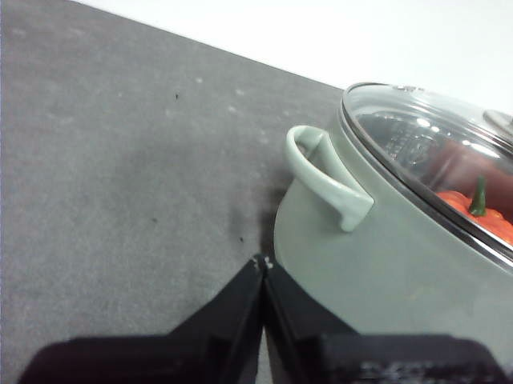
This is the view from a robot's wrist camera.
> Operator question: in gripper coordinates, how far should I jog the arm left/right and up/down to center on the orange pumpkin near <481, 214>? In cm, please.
right by 15.6 cm; down by 3.5 cm
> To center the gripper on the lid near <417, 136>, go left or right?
right
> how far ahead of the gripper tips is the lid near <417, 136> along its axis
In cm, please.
20.8 cm
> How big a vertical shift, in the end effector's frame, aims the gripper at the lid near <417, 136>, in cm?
up by 0.5 cm
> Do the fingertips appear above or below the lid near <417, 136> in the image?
below
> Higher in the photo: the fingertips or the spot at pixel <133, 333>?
the fingertips
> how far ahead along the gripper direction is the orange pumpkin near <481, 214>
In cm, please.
12.5 cm
